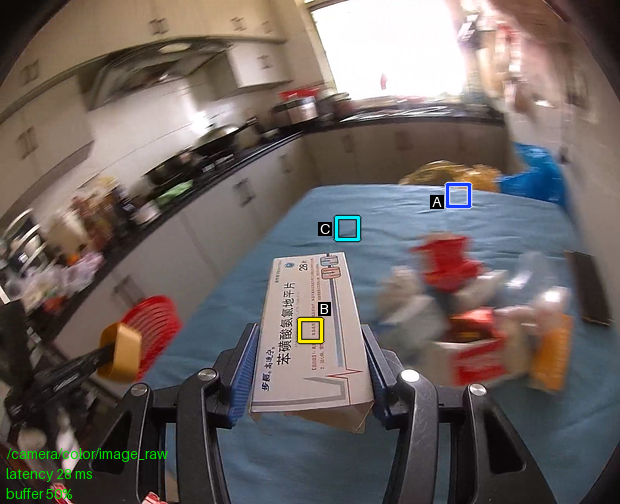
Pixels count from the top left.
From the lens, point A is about 44.8 centimetres away.
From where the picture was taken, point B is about 10.8 centimetres away.
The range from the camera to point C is 45.9 centimetres.
